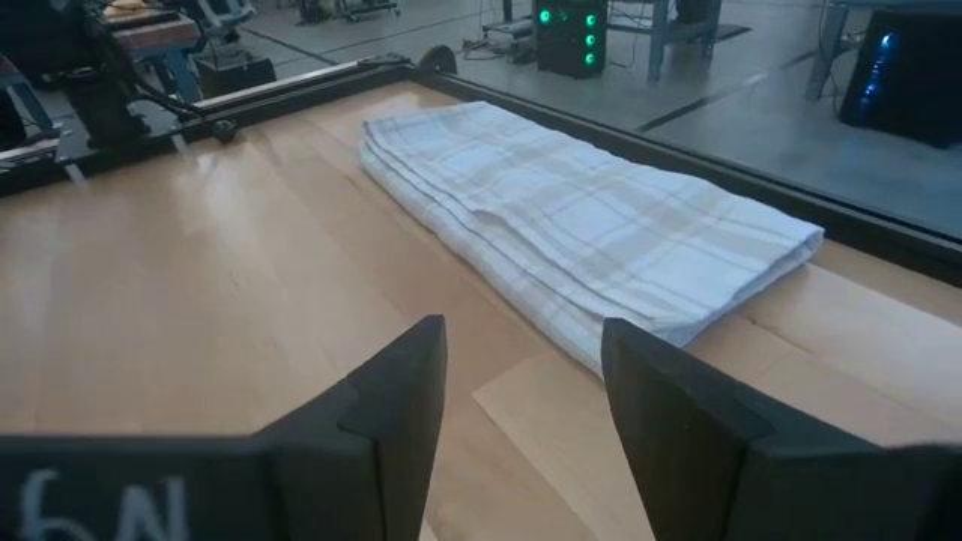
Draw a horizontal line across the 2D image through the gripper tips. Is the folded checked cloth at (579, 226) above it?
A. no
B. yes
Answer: B
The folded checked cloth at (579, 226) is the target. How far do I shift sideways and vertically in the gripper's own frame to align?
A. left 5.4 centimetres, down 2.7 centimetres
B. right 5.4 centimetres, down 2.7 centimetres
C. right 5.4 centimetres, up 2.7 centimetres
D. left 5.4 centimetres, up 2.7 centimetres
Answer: B
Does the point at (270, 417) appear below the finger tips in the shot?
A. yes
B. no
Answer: A
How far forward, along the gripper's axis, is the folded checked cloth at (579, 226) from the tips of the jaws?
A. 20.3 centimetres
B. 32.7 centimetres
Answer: A
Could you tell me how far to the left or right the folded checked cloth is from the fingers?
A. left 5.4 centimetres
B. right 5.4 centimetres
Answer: B
